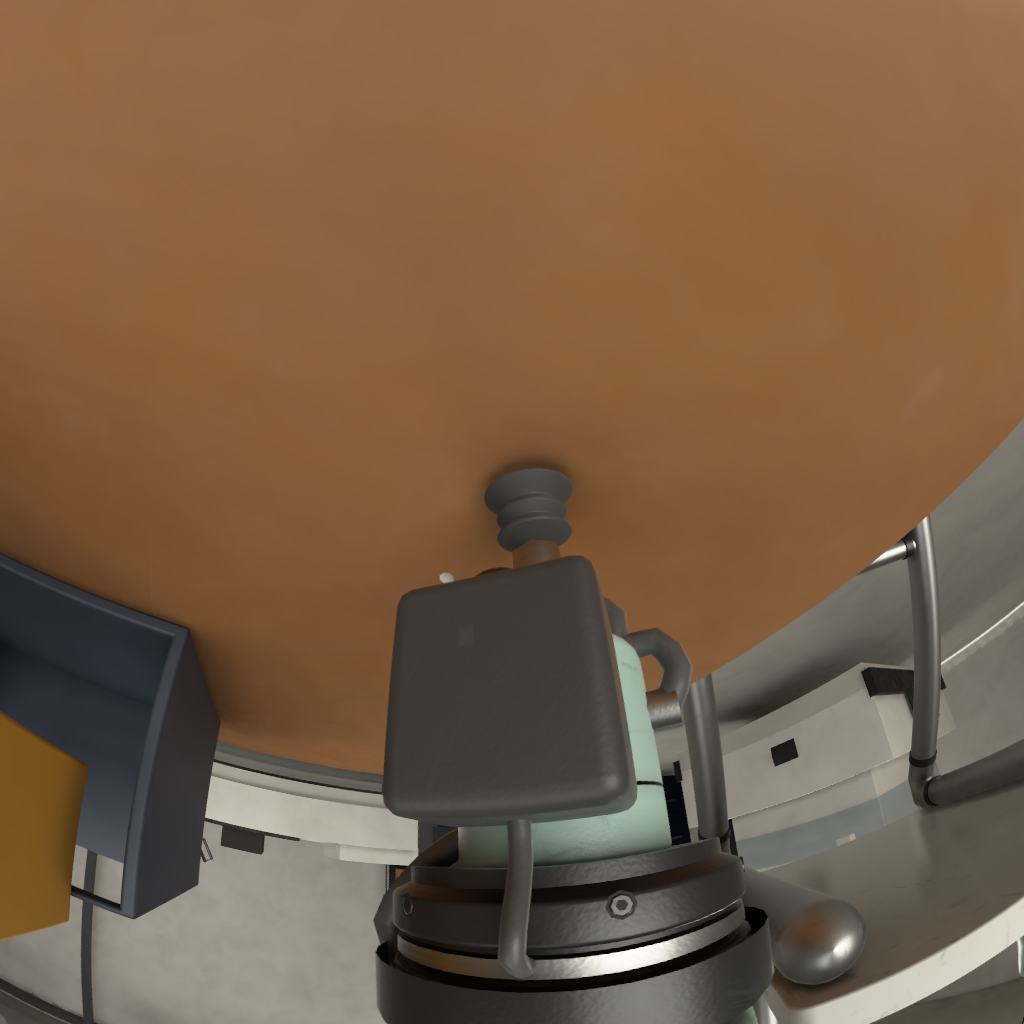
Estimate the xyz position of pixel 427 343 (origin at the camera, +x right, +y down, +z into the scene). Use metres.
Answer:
(-0.019, -0.037, 0.097)

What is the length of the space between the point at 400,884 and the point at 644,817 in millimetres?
49

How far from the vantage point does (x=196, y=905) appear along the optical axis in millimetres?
2970

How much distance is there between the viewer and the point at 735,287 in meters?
0.087

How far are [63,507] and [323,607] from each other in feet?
0.400

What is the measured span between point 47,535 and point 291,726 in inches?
9.46

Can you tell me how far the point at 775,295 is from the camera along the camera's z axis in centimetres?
8.8

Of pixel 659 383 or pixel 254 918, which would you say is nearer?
pixel 659 383

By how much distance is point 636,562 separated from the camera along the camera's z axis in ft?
0.530

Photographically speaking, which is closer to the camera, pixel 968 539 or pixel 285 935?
pixel 968 539

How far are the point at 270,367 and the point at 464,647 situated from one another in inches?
3.22

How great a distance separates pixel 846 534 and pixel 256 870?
6.222 meters

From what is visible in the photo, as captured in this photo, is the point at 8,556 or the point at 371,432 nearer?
the point at 371,432

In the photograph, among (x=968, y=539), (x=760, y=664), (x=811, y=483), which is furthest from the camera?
(x=760, y=664)

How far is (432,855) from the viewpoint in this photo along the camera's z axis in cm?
7.1

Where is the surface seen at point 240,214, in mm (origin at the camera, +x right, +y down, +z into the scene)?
(-55, -60, 69)

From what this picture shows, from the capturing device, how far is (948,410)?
110 millimetres

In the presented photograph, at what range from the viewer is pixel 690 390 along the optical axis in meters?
0.108

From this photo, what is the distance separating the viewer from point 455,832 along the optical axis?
74 mm

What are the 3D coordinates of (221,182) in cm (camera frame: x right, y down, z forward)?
(-5.8, -6.6, 6.3)

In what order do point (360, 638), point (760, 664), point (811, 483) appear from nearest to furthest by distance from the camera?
point (811, 483) < point (360, 638) < point (760, 664)

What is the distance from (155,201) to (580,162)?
88mm

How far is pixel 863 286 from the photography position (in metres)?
0.083
